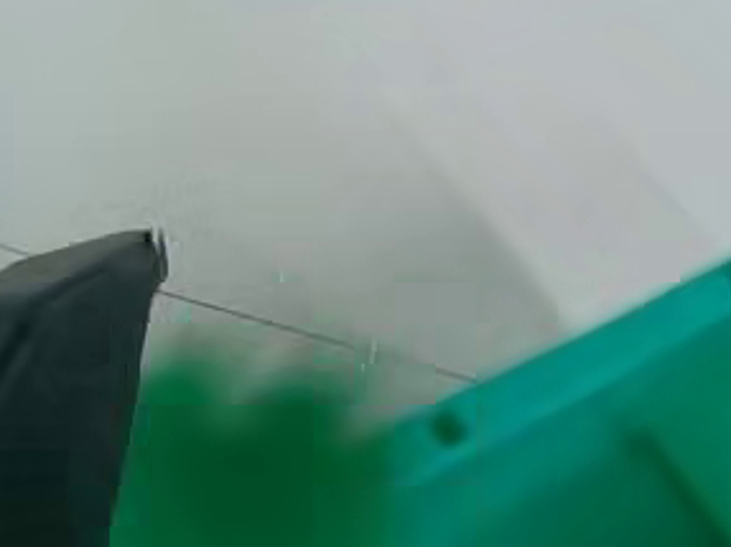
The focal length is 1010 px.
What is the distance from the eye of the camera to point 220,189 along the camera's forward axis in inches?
11.39

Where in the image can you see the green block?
(235, 494)

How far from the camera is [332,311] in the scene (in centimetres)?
27.3

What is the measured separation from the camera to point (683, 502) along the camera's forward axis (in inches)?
10.24

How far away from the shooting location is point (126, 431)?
9.5 centimetres

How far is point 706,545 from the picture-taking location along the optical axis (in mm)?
260

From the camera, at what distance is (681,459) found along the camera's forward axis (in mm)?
260

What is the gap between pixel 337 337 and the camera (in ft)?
0.87
